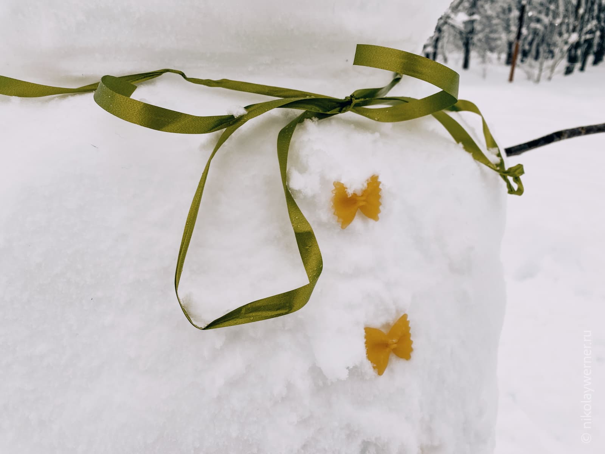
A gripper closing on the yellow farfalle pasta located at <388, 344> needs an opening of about 3.2cm.
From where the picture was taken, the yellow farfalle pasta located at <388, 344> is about 30.5cm away.
